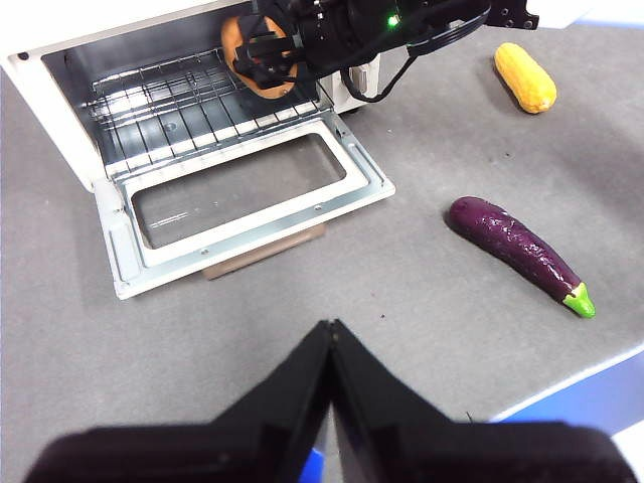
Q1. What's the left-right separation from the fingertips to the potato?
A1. left by 9.7 cm

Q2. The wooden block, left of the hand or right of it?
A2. left

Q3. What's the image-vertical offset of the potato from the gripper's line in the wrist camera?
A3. up by 10.0 cm

